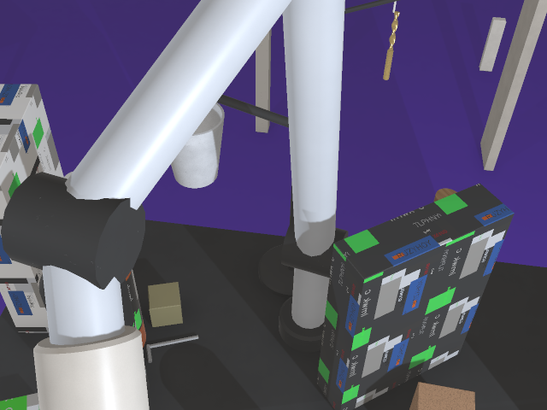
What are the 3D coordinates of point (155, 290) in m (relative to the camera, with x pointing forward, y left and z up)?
(0.912, 0.166, -0.121)

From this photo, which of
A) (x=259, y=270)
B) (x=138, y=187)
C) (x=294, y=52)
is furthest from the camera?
(x=259, y=270)

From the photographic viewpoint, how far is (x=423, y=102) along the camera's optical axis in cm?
290.1

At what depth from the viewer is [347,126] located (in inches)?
108.64

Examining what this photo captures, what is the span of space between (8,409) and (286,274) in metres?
0.416

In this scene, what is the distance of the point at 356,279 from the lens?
648 millimetres

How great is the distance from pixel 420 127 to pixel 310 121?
7.499ft

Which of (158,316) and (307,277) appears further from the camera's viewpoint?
(158,316)

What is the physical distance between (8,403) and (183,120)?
56.1 centimetres

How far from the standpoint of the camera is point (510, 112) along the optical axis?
2366mm

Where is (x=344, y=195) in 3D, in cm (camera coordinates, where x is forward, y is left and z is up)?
(245.3, -27.1, 3.7)

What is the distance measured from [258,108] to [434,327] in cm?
34.7

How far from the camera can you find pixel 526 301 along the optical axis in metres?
0.963

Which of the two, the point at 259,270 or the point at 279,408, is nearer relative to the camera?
the point at 279,408

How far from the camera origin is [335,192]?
2.246 ft

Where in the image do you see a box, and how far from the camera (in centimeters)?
(407, 294), 70.0 centimeters

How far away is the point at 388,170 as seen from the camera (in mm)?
2560

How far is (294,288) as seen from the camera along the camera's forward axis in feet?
2.771
